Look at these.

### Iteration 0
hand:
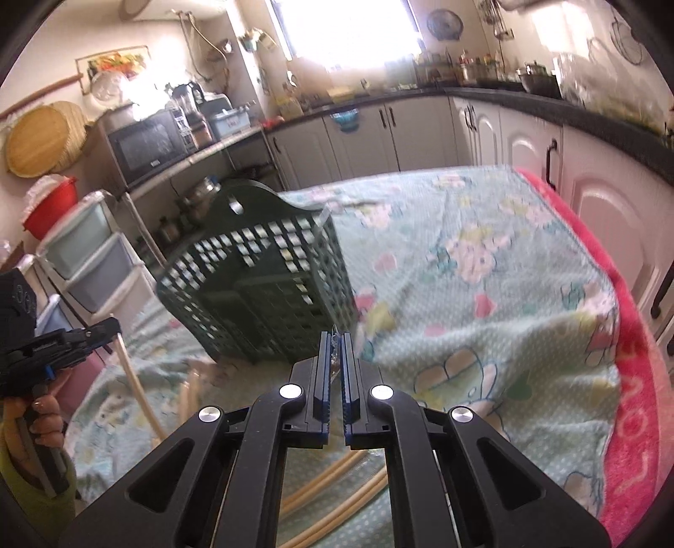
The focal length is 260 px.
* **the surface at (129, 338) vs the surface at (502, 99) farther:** the surface at (502, 99)
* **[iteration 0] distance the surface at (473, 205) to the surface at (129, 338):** 25.5 inches
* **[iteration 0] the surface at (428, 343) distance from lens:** 8.0 inches

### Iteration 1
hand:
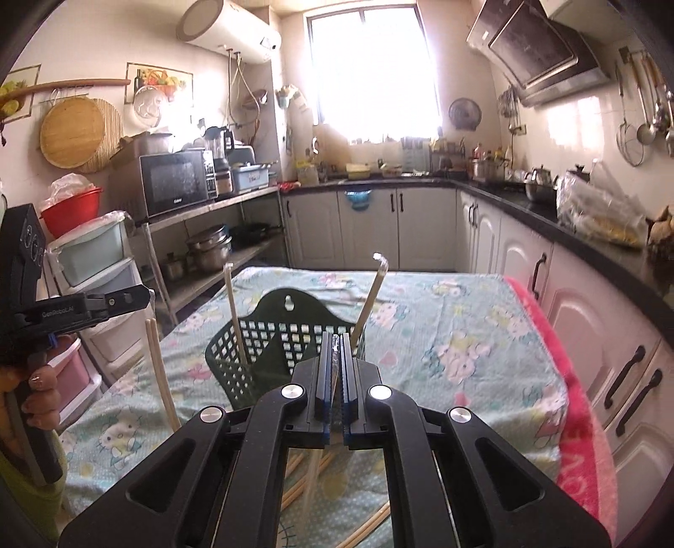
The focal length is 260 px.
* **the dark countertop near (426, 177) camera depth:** 65.9 inches
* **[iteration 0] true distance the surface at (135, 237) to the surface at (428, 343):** 53.9 inches
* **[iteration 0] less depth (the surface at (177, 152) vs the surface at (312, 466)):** the surface at (312, 466)
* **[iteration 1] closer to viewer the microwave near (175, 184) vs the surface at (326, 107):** the microwave near (175, 184)
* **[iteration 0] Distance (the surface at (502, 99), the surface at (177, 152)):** 50.8 inches
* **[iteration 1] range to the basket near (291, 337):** 12.2 inches
